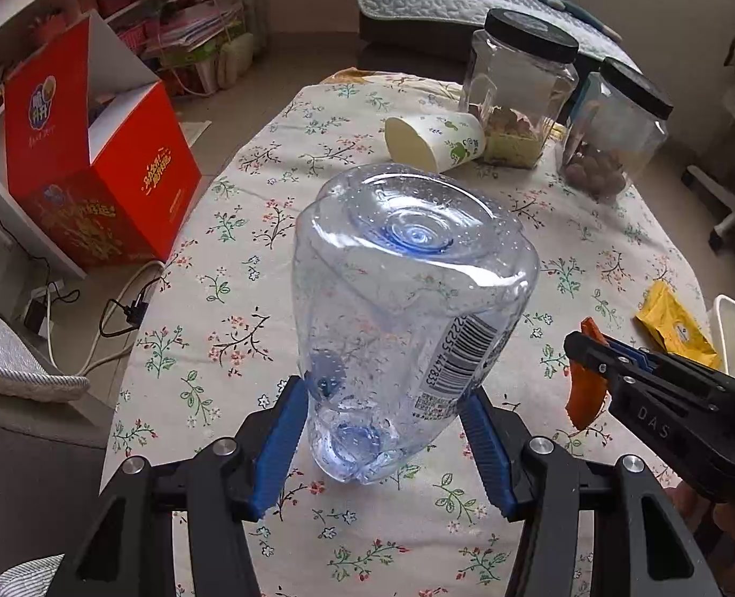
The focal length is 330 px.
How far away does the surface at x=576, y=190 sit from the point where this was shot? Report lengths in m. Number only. 0.313
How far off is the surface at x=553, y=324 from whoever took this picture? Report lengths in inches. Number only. 9.7
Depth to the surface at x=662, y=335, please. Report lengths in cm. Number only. 22.0
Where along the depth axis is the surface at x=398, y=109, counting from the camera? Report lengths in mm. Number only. 359
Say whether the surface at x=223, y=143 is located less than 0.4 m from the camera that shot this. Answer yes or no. no
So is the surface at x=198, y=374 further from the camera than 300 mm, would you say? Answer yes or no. no
